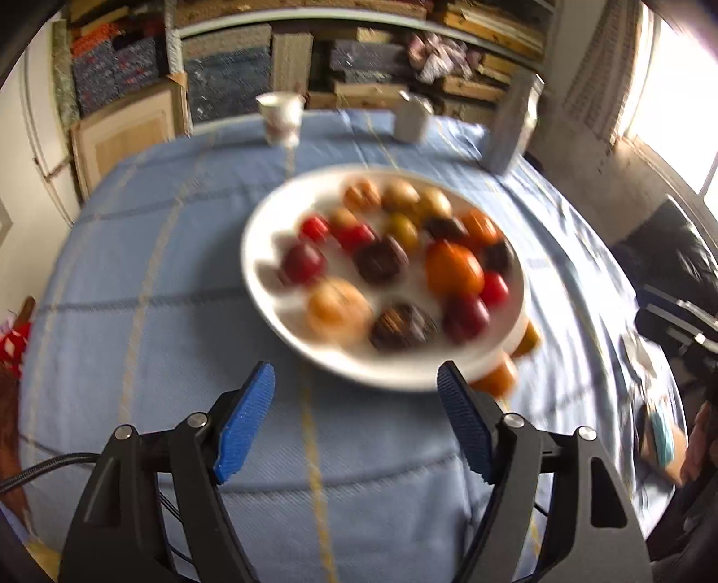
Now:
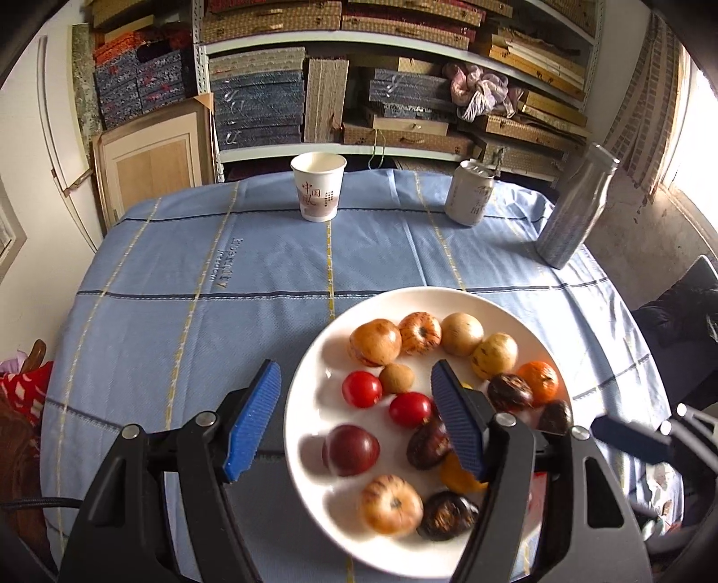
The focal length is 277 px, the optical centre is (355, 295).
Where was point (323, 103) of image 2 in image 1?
[289, 75]
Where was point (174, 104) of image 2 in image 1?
[149, 86]
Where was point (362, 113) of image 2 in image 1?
[326, 82]
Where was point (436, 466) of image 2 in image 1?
[384, 287]
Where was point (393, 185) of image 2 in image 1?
[347, 121]
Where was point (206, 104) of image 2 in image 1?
[179, 82]
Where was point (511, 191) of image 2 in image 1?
[457, 125]
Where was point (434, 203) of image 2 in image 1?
[382, 131]
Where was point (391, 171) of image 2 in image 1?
[345, 112]
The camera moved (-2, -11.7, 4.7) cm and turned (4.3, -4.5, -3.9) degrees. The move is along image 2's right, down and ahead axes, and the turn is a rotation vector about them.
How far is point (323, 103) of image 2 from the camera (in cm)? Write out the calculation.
Match in image 1: (289, 75)
Lens distortion: too large to triangulate
Depth by eye ≈ 94.6 cm
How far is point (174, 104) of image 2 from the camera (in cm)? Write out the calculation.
Match in image 1: (149, 86)
Lens distortion: too large to triangulate
Depth by eye ≈ 74.0 cm
